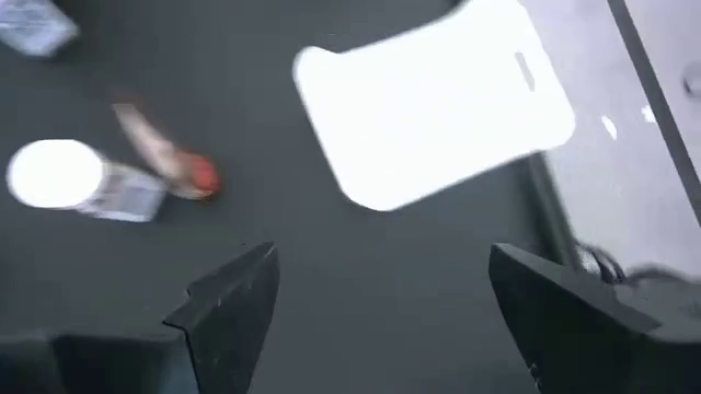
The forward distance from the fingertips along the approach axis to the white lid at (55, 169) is 4.9 in.
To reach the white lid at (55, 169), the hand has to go left.
